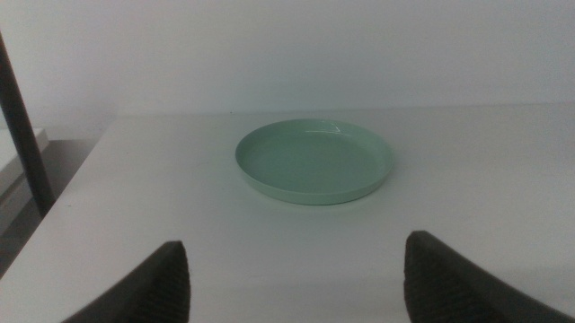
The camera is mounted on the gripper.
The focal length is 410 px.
Compute the depth of pixel (151, 246) in camera coordinates. Reply in plain English. The camera's distance to pixel (151, 246) comes out to 35.7 centimetres.
How far from pixel (283, 255) is pixel (252, 193)? Reply in plain English. Straight-line distance, pixel (252, 193) to pixel (283, 255): 10.4 centimetres.
What depth would a depth sensor at the camera report for pixel (45, 185)? Reply in plain English. From the viewpoint of this photo, pixel (45, 185) is 44.2 centimetres away.
Find the distance between pixel (57, 24) and the camera. Reply in plain English. Pixel (57, 24) has a depth from the camera of 55.5 centimetres.
Quick one: pixel (295, 201) or pixel (19, 204), which is farther out from the camera? Reply in plain English. In this photo, of pixel (19, 204) and pixel (295, 201), the more distant one is pixel (19, 204).
How do pixel (283, 255) and pixel (252, 193) compare, which is closer to the camera? Reply in plain English. In the comparison between pixel (283, 255) and pixel (252, 193), the closer to the camera is pixel (283, 255).
Using depth, how far is pixel (151, 246) from pixel (295, 201)? Reply in plain English. Pixel (151, 246) and pixel (295, 201) sit about 14.1 centimetres from each other.
Please give distance of pixel (45, 185) from pixel (57, 24). Reply in plain English. The estimated distance from pixel (57, 24) to pixel (45, 185) is 24.6 centimetres.
